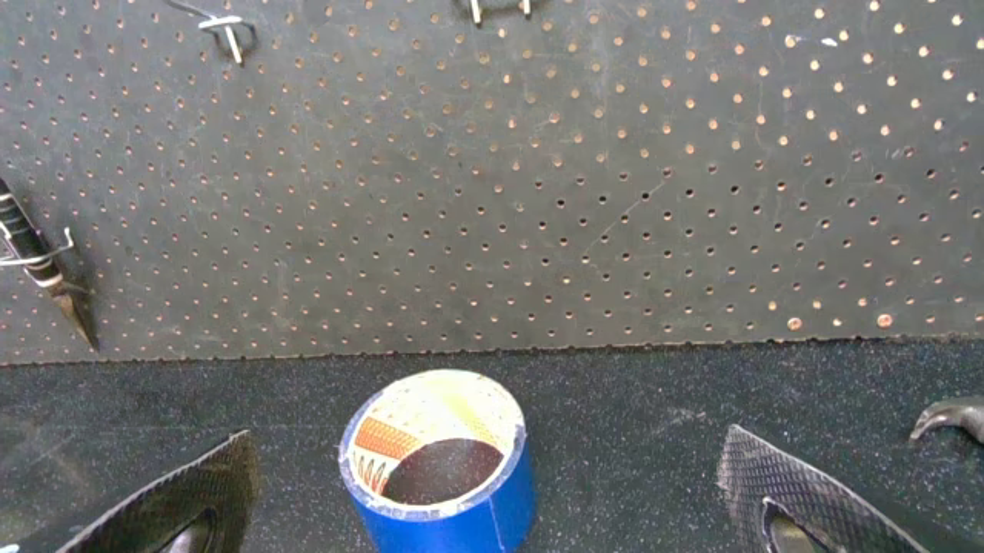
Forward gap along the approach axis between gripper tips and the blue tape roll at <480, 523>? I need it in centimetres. Around 6.3 cm to go.
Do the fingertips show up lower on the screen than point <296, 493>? No.
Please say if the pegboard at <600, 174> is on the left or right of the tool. Easy: right.
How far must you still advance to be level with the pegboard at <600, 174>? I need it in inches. It's 8.8 in.
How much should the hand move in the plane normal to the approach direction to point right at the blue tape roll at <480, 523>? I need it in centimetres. Move the gripper 0.5 cm left and 11.4 cm down.
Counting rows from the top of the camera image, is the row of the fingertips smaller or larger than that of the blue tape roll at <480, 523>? The row number is smaller for the fingertips.
